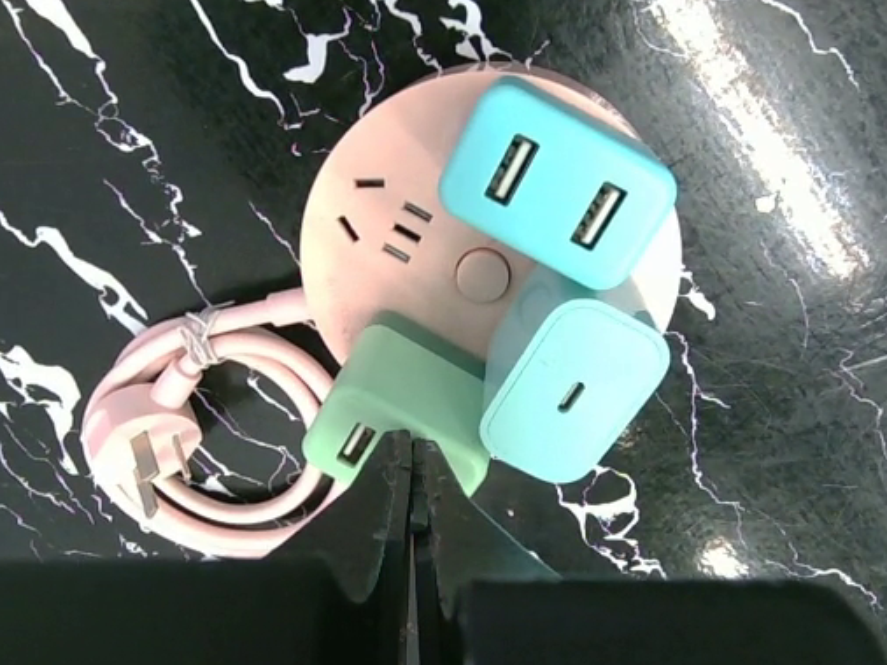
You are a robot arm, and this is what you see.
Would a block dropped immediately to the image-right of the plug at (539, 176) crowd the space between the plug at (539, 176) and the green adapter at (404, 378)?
No.
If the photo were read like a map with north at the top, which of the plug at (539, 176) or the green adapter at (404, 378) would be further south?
The green adapter.
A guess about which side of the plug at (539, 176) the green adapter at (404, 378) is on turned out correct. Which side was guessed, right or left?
Left.
